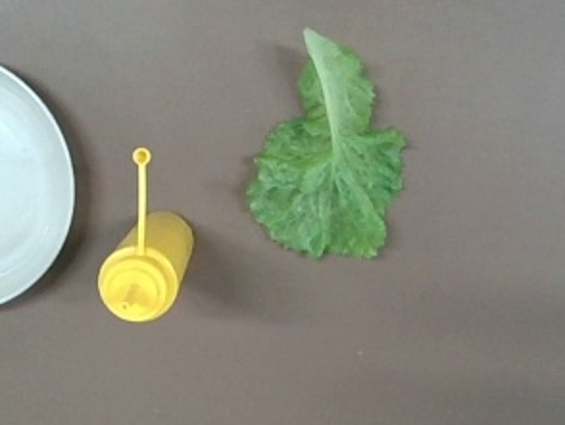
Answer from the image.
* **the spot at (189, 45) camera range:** 56.3 centimetres.
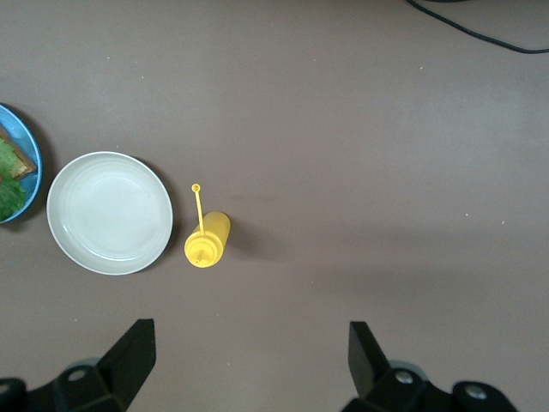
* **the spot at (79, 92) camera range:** 51.4 centimetres.
